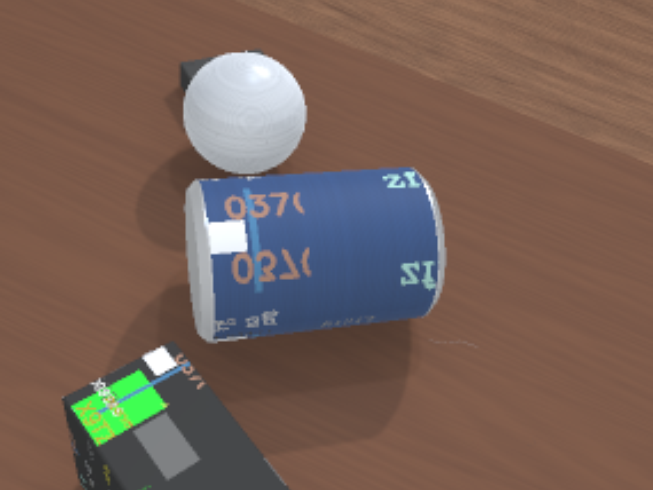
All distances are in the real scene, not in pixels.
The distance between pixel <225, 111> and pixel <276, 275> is 12 centimeters.
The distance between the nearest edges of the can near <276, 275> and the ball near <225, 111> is 4 centimeters.
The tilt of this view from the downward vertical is 42 degrees.
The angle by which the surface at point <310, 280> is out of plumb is 29 degrees.
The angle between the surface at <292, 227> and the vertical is 67 degrees.
